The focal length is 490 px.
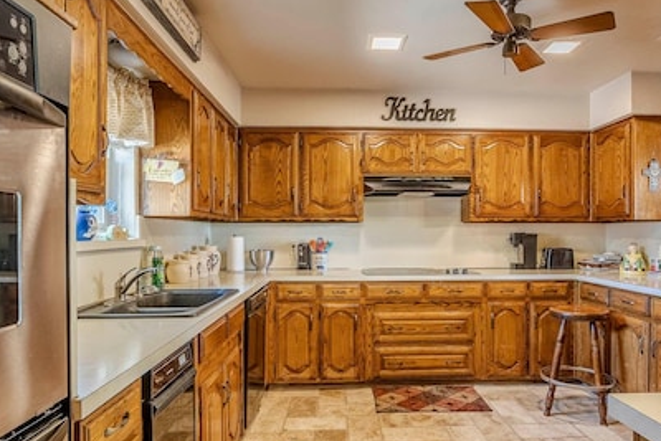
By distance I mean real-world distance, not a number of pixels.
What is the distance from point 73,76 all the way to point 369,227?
324 centimetres

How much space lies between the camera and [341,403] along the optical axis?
11.7ft

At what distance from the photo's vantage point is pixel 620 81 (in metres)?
3.95

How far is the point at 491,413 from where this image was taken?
330 cm

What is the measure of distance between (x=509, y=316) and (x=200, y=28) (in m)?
3.11

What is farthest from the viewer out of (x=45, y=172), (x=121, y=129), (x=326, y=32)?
(x=326, y=32)

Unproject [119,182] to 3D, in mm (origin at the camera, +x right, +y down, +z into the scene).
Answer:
(-1218, -217, 2924)

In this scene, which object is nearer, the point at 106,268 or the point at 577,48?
the point at 106,268

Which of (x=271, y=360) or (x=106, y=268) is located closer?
(x=106, y=268)

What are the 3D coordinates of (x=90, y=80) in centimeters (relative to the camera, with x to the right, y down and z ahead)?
(-83, -49, 177)

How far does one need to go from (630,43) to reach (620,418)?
10.3 ft

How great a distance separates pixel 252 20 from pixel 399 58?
1.13 metres

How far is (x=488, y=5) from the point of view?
224 cm

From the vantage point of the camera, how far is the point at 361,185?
14.2 feet

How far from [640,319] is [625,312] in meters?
0.16

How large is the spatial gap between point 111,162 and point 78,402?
6.72ft

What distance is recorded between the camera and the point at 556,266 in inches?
174

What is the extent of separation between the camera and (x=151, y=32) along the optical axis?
2322mm

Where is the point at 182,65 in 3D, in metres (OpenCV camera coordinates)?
(-0.81, -0.85, 2.77)

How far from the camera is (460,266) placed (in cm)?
459

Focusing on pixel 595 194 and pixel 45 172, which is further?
pixel 595 194

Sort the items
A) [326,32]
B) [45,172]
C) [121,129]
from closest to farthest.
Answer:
[45,172], [121,129], [326,32]

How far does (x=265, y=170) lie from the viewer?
4.35m
